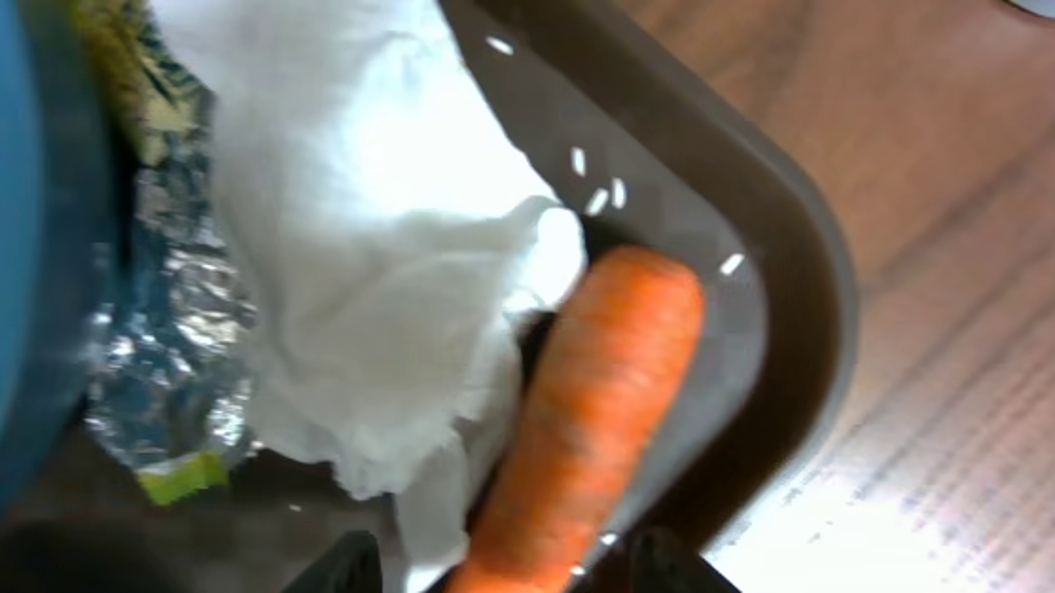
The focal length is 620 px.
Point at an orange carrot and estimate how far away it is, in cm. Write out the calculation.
Position in the image: (625, 330)
Edges: (511, 455), (612, 505)
Size in pixels = √((612 − 511)² + (505 − 455)²) = 113 px
True size ≈ 2.4 cm
Distance from the camera = focal length × true size / size in pixels = 620 × 2.4 / 113 = 13.2 cm
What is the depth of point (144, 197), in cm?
13.7
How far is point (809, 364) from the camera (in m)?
0.142
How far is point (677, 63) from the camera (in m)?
0.133
